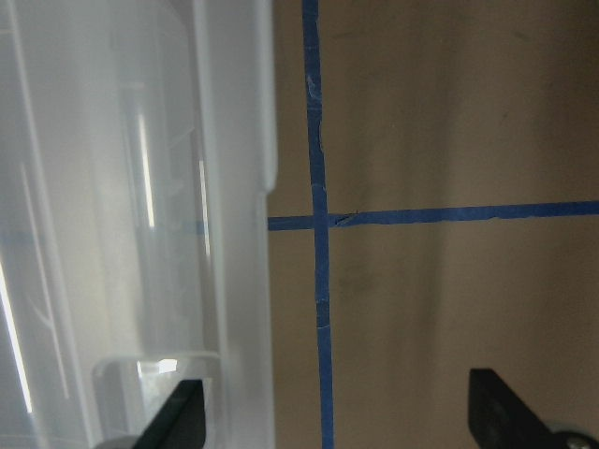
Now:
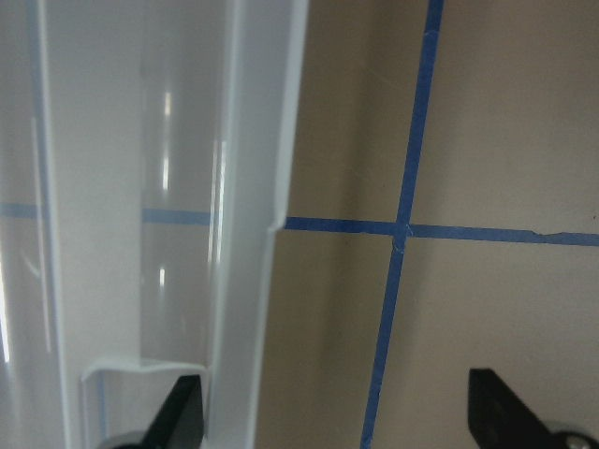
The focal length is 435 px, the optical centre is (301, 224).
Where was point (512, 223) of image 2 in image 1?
out of view
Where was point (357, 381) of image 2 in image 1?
out of view
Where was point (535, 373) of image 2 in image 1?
out of view
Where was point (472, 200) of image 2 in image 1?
out of view
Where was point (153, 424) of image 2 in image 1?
on the gripper
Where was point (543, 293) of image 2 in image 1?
out of view
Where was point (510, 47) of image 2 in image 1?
out of view
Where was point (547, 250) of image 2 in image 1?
out of view
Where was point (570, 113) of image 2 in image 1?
out of view
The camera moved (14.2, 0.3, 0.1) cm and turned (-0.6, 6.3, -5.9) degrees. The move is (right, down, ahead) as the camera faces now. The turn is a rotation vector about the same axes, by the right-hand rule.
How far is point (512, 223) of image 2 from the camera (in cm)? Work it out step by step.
Match in image 1: out of view, so can't triangulate
Estimated depth ≈ 33.2 cm
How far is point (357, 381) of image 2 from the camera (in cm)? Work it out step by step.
Match in image 1: out of view, so can't triangulate
Estimated depth ≈ 36.8 cm
